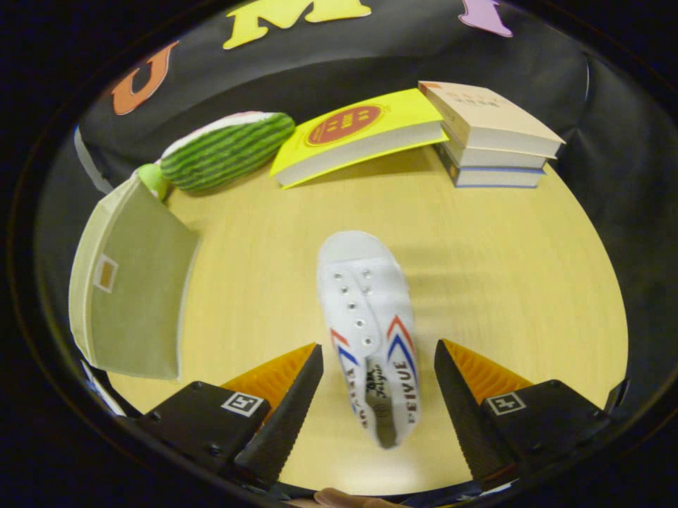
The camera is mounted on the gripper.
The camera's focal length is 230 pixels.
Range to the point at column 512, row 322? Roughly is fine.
Close to 19 cm.
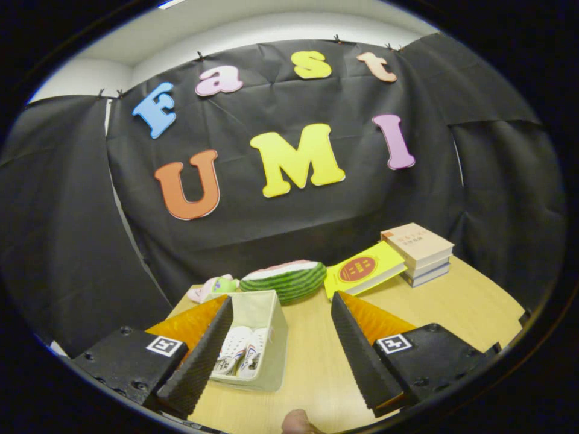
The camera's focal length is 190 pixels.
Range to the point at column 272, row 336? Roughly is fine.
Close to 32 cm.
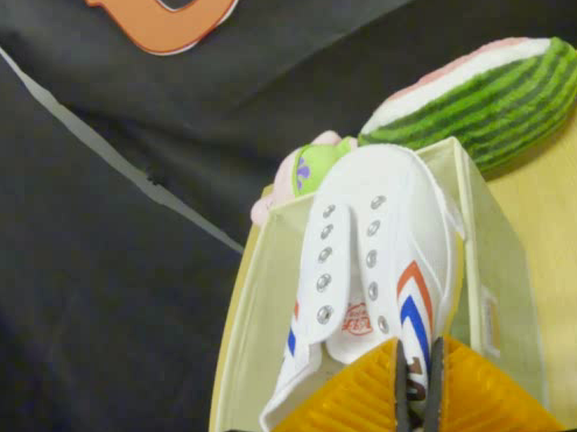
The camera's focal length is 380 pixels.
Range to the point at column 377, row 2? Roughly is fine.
Close to 51 cm.
